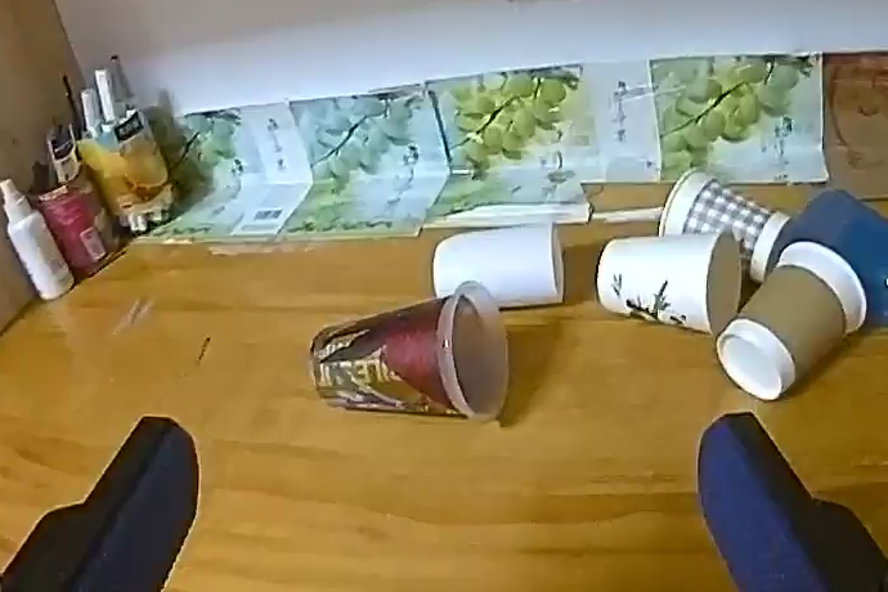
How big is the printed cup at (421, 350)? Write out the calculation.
Real span: about 12.9 cm
Edge pixels: (310, 350), (506, 350)
Span in pixels = 506 - 310 = 196 px
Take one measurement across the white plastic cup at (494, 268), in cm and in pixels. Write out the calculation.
Real span: about 9.4 cm
Edge pixels: (432, 274), (562, 263)
Span in pixels = sqrt((562 - 432)^2 + (274 - 263)^2) = 130 px
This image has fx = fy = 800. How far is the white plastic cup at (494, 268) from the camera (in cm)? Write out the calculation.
Distance from the camera = focal length * real span / span in pixels = 800 * 9.4 / 130 = 57.8 cm
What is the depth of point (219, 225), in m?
0.806
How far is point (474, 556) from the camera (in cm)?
40.8
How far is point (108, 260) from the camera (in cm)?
79.6
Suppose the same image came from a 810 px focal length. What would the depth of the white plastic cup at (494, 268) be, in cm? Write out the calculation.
Distance from the camera = focal length * real span / span in pixels = 810 * 9.4 / 130 = 58.6 cm
